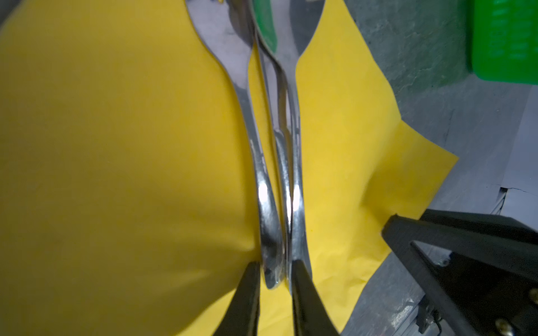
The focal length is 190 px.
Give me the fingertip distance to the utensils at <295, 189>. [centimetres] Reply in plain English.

4.2 cm in a straight line.

